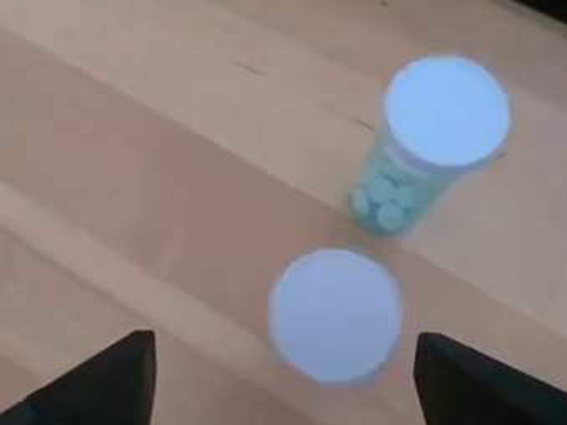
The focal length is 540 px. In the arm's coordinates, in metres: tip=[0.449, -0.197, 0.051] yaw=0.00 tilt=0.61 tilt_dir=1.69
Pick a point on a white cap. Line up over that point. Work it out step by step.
White cap: pixel (335, 293)
Where the gripper would land: (293, 351)
Offset right in the image ≈ 0.008 m
Offset up in the image ≈ 0.011 m
Image right, in the arm's axes = (cos(yaw), sin(yaw)) = (cos(0.00), sin(0.00)) = (1.000, 0.000)
Image up, in the arm's axes = (-sin(yaw), cos(yaw)) = (0.000, 1.000)
Move = offset right × image right + offset up × image up = 0.008 × (1.000, 0.000) + 0.011 × (0.000, 1.000) = (0.008, 0.011) m
Target = tip + move = (0.449, -0.197) + (0.008, 0.011) = (0.457, -0.186) m
Length of the move = √(0.008² + 0.011²) = 0.014 m
Lined up to begin with (within 0.02 m)? 0.014 < 0.02, so yes
